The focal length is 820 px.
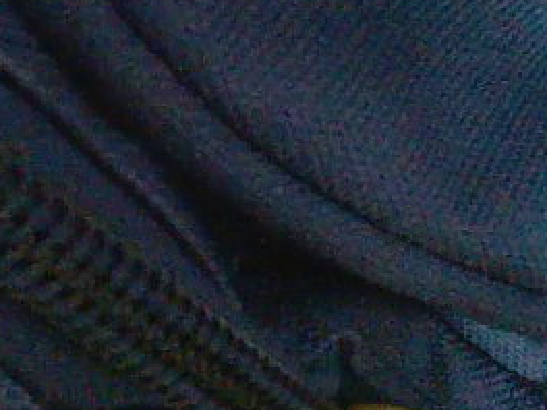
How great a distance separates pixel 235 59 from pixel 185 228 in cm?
1.6

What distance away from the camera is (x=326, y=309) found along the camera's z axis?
0.280 ft

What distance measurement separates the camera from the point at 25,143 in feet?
0.215

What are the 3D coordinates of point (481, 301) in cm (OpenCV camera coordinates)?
(2.0, 0.9, 8.4)

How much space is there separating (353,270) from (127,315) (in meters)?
0.024

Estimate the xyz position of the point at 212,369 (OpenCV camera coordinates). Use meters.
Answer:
(-0.006, 0.015, 0.075)

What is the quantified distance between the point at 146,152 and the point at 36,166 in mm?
12

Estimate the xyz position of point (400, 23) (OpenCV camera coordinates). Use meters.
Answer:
(0.011, -0.016, 0.073)

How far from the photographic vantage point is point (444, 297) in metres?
0.083

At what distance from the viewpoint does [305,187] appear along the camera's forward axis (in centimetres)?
7.8

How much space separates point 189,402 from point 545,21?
4.8 cm

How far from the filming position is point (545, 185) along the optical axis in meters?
0.083

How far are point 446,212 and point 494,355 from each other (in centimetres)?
2.0

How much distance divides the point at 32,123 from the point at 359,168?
30 mm

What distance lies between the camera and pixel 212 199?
7.8 centimetres

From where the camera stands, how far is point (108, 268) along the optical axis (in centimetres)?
6.9

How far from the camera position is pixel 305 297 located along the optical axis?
86 mm

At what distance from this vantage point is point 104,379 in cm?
7.6
